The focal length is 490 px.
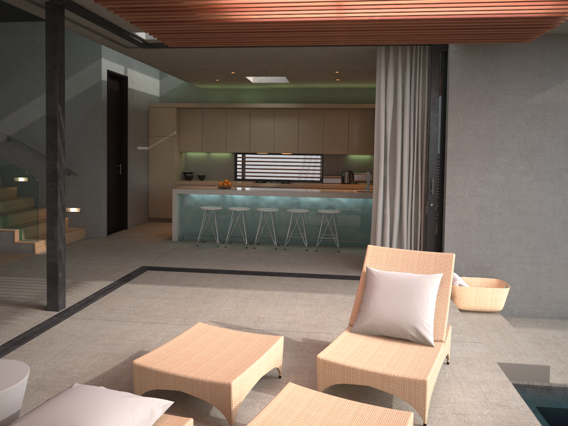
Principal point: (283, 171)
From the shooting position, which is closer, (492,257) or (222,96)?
(492,257)

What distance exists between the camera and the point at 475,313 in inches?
212

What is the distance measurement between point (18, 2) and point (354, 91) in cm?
719

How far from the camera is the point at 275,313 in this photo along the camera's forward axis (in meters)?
4.82

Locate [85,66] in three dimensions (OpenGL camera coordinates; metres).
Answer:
(-3.46, 1.83, -8.54)

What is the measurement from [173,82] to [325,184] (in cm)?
416

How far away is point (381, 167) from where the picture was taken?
6193 millimetres

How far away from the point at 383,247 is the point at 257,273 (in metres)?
2.65

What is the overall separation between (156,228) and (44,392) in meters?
6.62

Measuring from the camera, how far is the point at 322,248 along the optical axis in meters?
7.99

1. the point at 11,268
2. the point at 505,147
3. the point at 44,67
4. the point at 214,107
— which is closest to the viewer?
the point at 505,147

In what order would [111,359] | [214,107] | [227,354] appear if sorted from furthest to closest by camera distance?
[214,107] → [111,359] → [227,354]

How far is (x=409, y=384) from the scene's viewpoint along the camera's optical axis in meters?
2.88

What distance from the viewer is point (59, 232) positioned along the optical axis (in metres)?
4.70

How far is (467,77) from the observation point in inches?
224

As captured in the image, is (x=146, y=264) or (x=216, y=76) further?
(x=216, y=76)

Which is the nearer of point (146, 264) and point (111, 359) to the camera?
point (111, 359)

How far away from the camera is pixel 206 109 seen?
10612 millimetres

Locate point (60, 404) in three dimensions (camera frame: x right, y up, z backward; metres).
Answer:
(-1.00, -1.04, -2.20)

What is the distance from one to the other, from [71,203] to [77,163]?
717 millimetres

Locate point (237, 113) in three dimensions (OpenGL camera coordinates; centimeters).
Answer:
(-101, 124, -1054)

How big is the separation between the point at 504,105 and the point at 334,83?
15.0 feet

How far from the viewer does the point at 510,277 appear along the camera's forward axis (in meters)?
5.71
